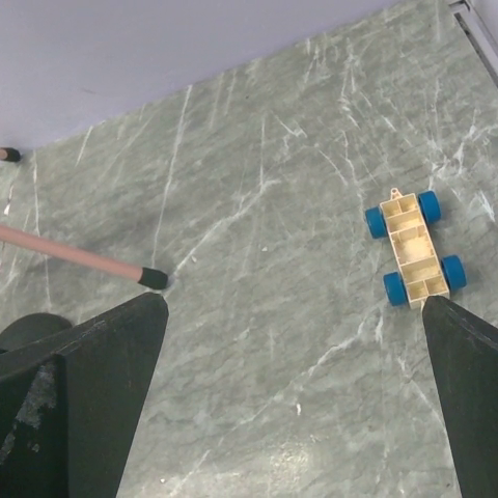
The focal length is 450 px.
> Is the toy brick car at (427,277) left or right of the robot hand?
To grasp the toy brick car at (427,277), the jaws have to slide right.
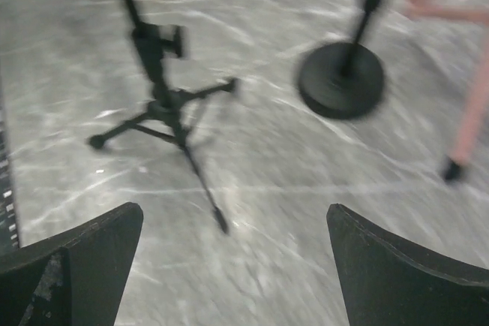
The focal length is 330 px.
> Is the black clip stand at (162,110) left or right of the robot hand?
To grasp the black clip stand at (162,110), the jaws have to slide left.
